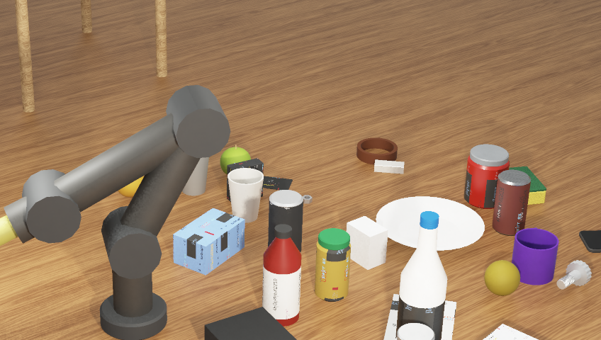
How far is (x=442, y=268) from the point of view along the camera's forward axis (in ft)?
6.561

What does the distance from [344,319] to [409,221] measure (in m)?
0.386

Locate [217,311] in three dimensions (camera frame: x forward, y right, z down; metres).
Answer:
(2.238, -0.151, 0.256)

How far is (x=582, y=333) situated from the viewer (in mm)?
2215

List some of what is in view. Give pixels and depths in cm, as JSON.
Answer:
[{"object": "can", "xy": [286, 213], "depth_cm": 235.6}]

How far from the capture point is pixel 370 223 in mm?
2394

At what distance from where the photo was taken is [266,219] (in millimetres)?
2541

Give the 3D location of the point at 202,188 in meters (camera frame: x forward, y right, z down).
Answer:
(2.622, -0.208, 0.038)

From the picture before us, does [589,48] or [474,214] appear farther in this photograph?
[589,48]

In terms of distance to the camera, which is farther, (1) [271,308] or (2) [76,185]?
(1) [271,308]

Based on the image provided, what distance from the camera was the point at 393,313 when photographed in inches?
87.99

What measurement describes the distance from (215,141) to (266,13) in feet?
5.438

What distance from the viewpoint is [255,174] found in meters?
2.534

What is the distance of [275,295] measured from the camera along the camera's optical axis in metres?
2.174

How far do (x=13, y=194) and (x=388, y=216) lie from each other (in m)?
0.788

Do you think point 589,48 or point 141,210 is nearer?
point 141,210

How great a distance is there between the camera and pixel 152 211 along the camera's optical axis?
206.6 centimetres

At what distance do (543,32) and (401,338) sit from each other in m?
1.845
